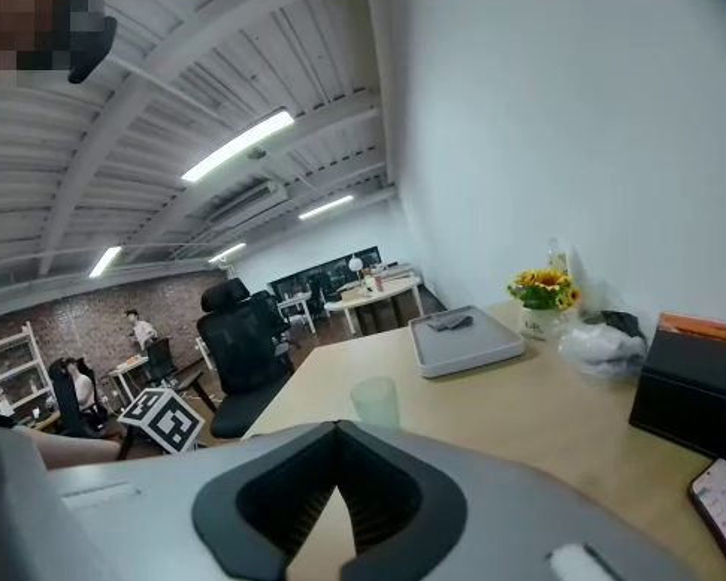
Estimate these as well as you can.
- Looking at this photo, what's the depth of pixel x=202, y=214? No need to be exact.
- Approximately 3.5m
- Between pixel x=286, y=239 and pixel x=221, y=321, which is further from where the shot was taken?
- Pixel x=286, y=239
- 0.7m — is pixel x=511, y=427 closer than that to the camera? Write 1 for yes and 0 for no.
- 1
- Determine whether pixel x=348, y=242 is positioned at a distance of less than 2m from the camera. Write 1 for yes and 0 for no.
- 0
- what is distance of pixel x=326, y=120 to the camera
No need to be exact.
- Approximately 2.3m
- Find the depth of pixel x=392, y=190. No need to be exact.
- Approximately 4.8m
